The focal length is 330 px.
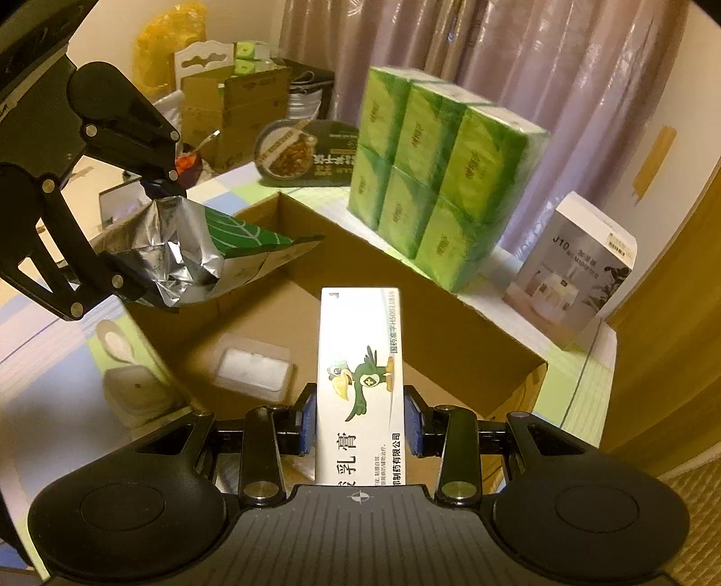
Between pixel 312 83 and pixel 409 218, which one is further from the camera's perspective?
pixel 312 83

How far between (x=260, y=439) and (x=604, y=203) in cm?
145.5

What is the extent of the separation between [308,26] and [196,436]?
2033 mm

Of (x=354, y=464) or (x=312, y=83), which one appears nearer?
(x=354, y=464)

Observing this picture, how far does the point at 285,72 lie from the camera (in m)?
1.115

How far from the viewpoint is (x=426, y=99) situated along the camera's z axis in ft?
1.156

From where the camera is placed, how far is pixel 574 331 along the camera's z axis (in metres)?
0.429

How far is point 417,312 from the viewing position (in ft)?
1.097

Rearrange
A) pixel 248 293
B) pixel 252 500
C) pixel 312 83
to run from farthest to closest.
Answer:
1. pixel 312 83
2. pixel 248 293
3. pixel 252 500

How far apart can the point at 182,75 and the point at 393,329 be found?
60.54 inches

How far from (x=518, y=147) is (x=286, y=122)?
0.401 meters

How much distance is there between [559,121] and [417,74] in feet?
3.236

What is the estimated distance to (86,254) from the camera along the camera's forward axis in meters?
0.117

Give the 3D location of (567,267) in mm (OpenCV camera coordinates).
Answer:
(283, -58, 394)

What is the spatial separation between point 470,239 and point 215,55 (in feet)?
4.924

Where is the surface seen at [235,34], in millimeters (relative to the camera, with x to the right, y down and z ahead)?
(-668, -1486, 1265)

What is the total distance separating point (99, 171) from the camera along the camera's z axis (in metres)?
1.039

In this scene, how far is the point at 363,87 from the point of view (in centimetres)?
138.4

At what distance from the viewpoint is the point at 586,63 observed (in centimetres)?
76.6

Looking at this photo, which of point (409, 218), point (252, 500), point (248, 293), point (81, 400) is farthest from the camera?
point (409, 218)

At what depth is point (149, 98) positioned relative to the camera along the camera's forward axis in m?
1.080

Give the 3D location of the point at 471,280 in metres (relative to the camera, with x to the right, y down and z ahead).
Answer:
(0.178, -0.048, 0.516)

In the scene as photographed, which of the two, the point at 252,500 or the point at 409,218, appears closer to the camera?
the point at 252,500
